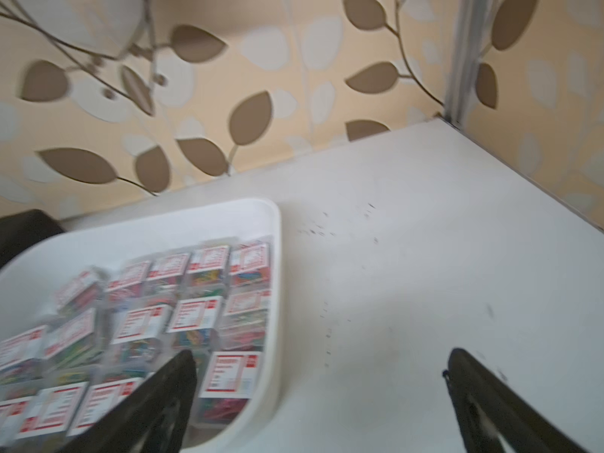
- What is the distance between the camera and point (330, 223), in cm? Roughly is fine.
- 38 centimetres.
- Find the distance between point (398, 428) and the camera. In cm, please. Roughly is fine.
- 20 centimetres.
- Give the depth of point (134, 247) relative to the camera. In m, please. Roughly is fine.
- 0.37 metres.
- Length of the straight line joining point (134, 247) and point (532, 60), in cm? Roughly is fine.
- 64 centimetres.
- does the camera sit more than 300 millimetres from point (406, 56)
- Yes.
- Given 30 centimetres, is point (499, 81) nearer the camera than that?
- No.
